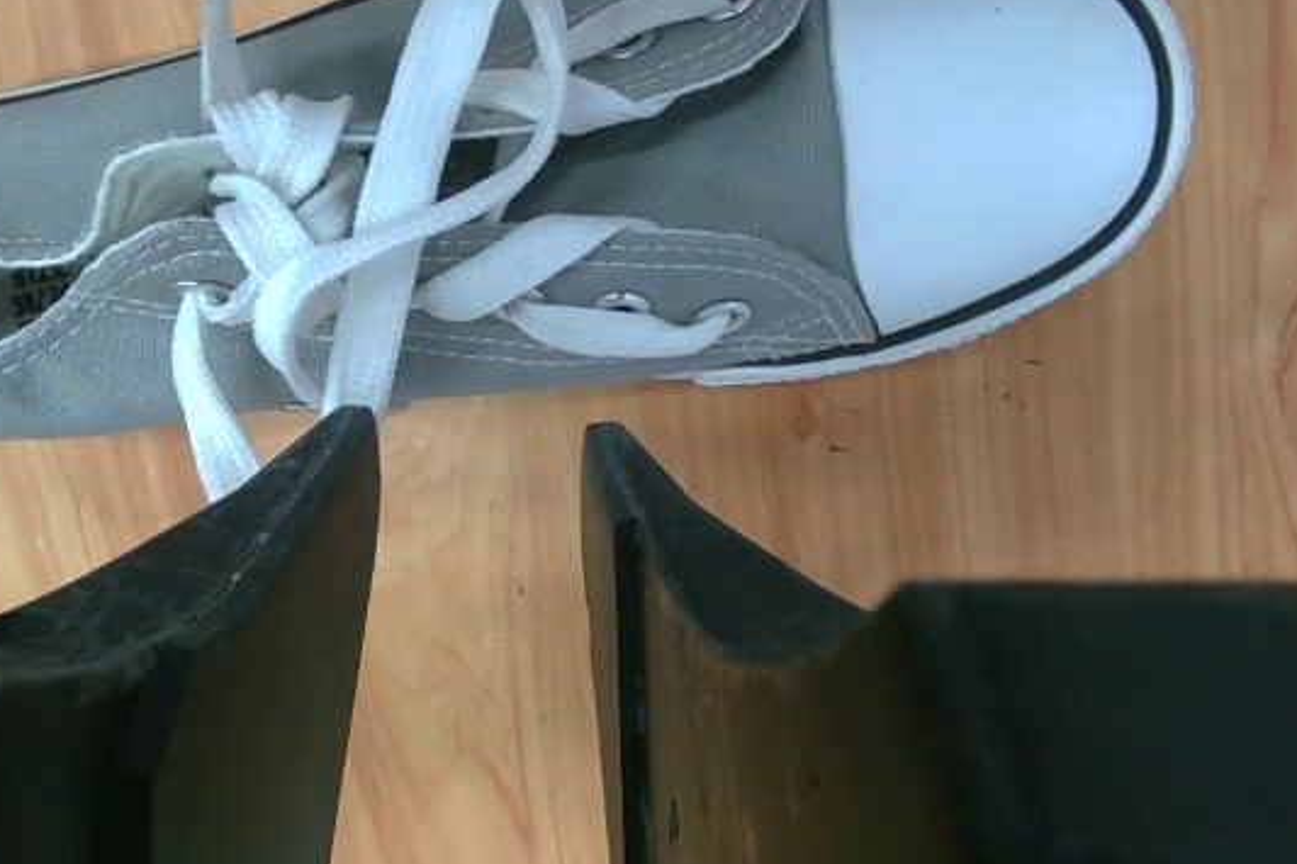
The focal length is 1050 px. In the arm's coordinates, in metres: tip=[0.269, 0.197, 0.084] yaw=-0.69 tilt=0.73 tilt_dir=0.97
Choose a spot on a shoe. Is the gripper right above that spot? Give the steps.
Shoe: at (796, 137)
Spot straight below the gripper: (496, 397)
Gap right in the image: about 0.047 m
Gap up in the image: about 0.043 m
Image right, in the arm's axes = (cos(yaw), sin(yaw)) = (cos(-0.69), sin(-0.69)) = (0.771, -0.637)
Image up, in the arm's axes = (-sin(yaw), cos(yaw)) = (0.637, 0.771)
Move = gap right * image right + gap up * image up = 0.047 * (0.771, -0.637) + 0.043 * (0.637, 0.771) = (0.064, 0.003) m
New position = tip + move = (0.269, 0.197) + (0.064, 0.003) = (0.333, 0.200) m
Distance to move = sqrt(0.064^2 + 0.003^2) = 0.064 m
Lined up (within 0.02 m)? 0.064 >= 0.02, so no
